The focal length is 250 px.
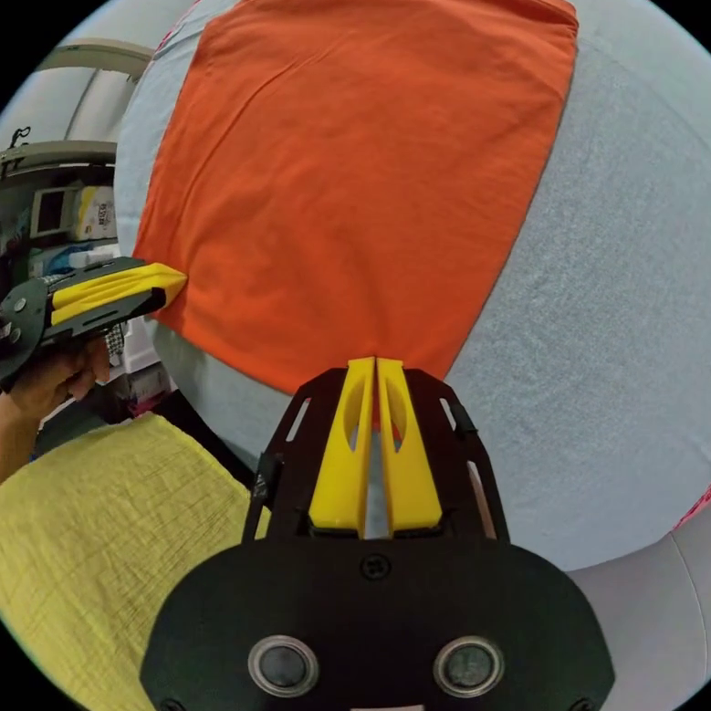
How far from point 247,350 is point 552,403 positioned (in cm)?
36.8

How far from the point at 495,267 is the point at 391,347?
0.127m

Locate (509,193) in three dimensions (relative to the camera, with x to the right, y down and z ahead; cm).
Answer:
(13.4, -14.9, 17.5)

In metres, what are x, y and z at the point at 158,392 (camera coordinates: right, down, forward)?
(-2.212, 0.363, 2.346)

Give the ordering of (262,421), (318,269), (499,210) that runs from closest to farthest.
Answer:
(499,210) → (318,269) → (262,421)

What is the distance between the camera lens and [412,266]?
0.727 ft

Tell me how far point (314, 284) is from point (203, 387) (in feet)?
0.876

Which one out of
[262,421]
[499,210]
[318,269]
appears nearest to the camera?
[499,210]

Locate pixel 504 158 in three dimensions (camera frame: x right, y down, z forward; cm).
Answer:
(12.7, -18.2, 16.3)

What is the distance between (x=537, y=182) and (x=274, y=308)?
296 mm

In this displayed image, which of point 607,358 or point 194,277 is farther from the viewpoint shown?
point 194,277

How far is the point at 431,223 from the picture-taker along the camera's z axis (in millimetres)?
204

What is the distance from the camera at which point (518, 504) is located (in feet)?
0.956

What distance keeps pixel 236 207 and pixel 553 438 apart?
0.468 metres

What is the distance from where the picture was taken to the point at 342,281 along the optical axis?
243mm

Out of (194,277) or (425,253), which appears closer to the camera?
(425,253)

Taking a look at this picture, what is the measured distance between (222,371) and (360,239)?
0.884ft

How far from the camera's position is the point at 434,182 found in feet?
0.624

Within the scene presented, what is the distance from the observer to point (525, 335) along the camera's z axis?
0.733 ft

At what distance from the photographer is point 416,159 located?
186mm

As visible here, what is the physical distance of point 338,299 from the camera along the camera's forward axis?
250mm

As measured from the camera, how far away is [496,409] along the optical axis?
0.844 feet

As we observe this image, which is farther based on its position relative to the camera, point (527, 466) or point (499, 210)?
point (527, 466)
